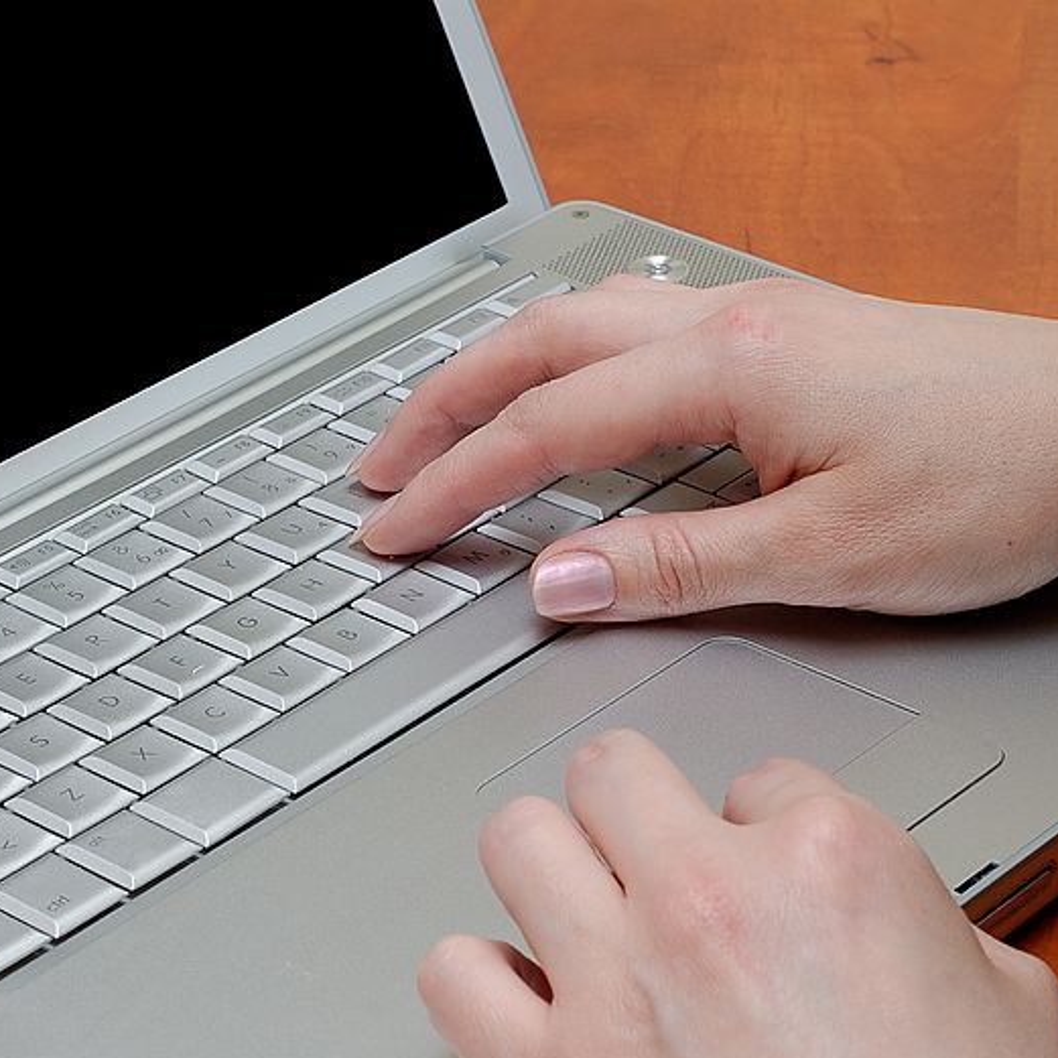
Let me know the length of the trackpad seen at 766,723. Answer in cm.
roughly 10.9 centimetres
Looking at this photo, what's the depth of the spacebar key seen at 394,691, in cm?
roughly 78.0 centimetres
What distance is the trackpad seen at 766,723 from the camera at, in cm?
roughly 77.0 centimetres
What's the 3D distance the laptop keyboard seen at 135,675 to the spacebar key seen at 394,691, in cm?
roughly 5.6 centimetres
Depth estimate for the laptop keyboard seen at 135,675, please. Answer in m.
roughly 0.781 metres
